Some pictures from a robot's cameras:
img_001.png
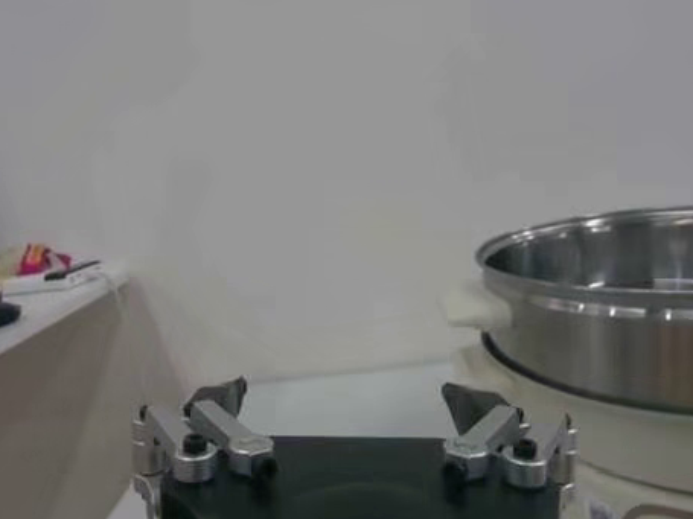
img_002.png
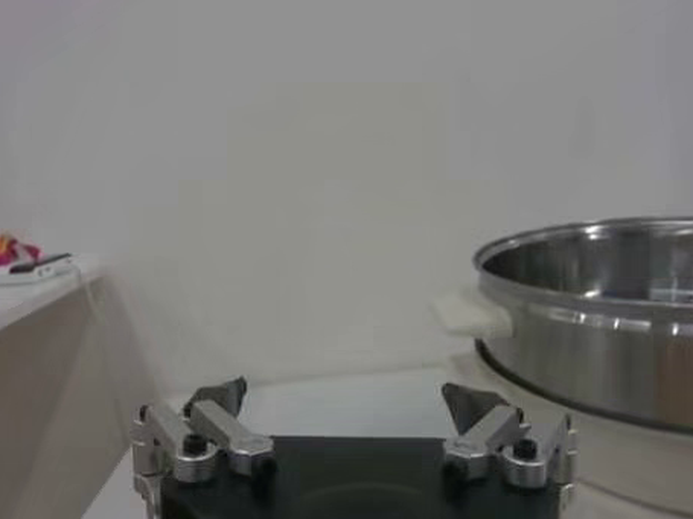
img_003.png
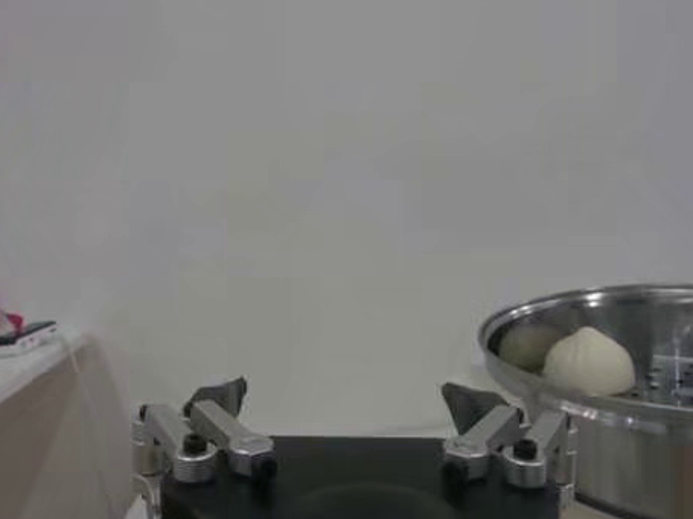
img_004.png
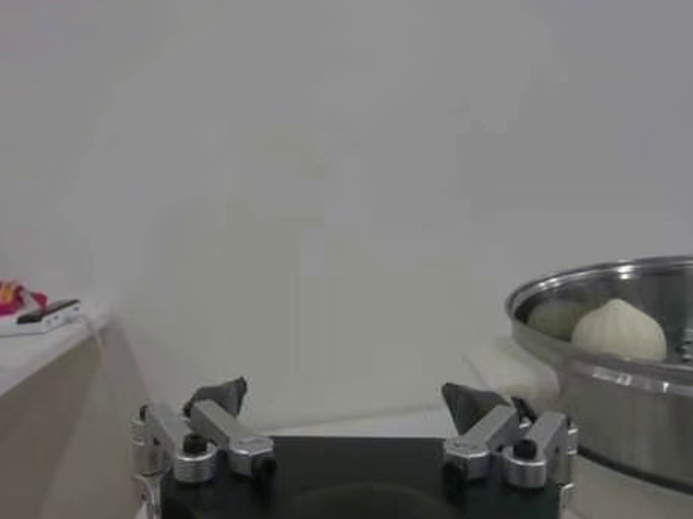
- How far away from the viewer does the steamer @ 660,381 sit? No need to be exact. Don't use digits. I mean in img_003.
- forty-seven centimetres
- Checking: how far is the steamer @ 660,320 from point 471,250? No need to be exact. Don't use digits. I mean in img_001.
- forty-four centimetres
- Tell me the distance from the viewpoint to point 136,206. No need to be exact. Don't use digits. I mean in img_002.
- seventy centimetres
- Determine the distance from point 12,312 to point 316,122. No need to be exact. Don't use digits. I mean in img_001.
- forty-four centimetres
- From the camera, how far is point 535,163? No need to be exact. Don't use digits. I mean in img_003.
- sixty-six centimetres
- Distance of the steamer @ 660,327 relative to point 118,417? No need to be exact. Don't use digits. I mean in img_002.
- seventy-five centimetres
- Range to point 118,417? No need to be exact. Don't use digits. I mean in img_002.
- seventy-seven centimetres
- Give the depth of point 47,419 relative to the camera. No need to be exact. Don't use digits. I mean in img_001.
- eighty-two centimetres
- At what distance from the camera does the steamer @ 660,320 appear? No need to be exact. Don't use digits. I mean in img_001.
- twenty-eight centimetres
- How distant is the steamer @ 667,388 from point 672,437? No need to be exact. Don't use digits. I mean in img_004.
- three centimetres
